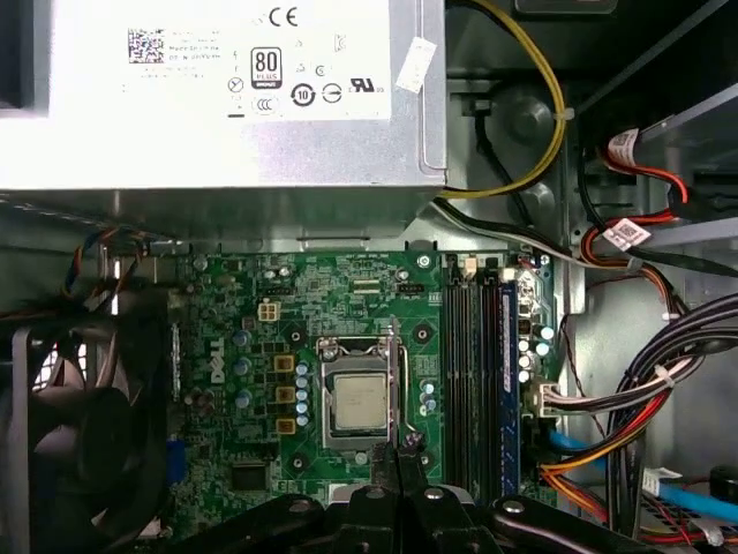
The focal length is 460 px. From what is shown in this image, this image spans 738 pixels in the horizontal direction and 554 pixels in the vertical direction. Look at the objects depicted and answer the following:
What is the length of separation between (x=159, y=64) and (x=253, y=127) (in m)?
0.03

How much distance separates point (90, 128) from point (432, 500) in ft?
0.44

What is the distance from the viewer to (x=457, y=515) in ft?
0.32

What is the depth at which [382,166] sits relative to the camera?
0.427 feet

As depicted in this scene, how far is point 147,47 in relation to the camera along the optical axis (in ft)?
0.42

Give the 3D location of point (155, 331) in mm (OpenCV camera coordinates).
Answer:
(-98, 22, 210)

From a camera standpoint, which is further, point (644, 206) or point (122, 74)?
point (644, 206)

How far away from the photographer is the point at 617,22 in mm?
212

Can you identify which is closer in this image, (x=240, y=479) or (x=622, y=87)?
(x=622, y=87)

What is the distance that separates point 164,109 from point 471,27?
16.3 centimetres

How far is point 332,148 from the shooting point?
13.0 centimetres

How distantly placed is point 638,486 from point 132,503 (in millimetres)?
229

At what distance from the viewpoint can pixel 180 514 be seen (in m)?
0.27

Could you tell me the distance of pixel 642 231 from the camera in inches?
7.60

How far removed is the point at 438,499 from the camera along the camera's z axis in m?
0.10

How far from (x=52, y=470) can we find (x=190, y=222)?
4.23 inches

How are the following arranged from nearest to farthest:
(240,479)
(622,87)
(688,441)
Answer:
(622,87) → (240,479) → (688,441)

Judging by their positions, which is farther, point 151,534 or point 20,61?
point 151,534

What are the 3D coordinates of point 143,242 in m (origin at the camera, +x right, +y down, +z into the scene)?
(-0.117, -0.021, 0.237)

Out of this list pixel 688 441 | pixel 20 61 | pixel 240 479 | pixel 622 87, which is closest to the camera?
pixel 20 61

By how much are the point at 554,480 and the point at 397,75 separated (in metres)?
0.22

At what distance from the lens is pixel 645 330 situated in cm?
29.2

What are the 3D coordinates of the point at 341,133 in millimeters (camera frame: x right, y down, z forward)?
(-7, -43, 130)
